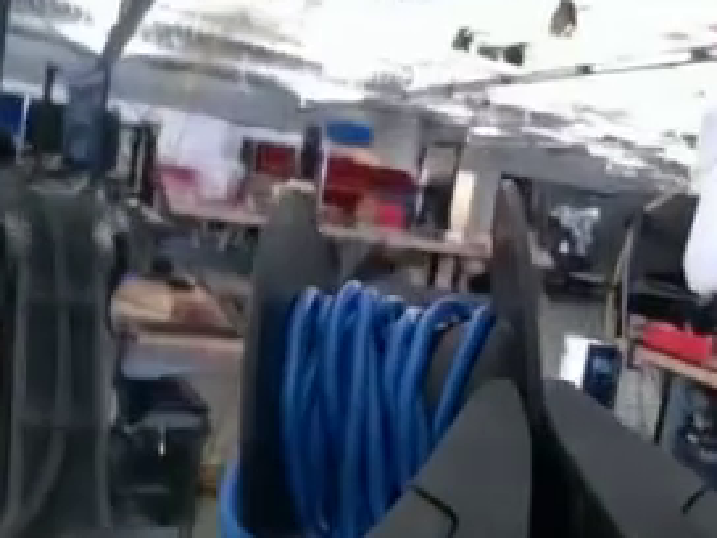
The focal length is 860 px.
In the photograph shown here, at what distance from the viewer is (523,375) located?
10.1cm

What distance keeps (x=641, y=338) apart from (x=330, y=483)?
3.58m

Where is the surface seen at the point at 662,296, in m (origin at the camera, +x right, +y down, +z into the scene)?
(1.369, 0.122, 3.689)

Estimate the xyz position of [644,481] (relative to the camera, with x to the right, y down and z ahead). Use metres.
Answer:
(0.026, 0.019, 0.073)

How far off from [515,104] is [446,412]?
5.52 meters

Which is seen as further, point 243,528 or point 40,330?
point 40,330

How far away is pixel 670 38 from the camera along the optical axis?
4910mm

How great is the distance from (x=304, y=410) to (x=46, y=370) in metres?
0.33

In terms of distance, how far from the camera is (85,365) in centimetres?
43.1

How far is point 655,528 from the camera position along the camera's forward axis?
0.213 ft

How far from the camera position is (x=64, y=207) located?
0.49 meters

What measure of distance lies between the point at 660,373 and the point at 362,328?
11.661 ft

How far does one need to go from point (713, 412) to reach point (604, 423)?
140.43 inches

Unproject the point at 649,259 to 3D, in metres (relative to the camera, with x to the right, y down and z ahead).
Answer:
(1.330, -0.044, 3.752)

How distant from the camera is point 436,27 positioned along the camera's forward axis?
540.4 cm

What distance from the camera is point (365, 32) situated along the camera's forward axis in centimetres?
539.7

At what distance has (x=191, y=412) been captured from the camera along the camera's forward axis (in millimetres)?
2491

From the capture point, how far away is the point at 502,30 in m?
5.39

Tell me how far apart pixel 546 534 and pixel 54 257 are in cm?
41.5
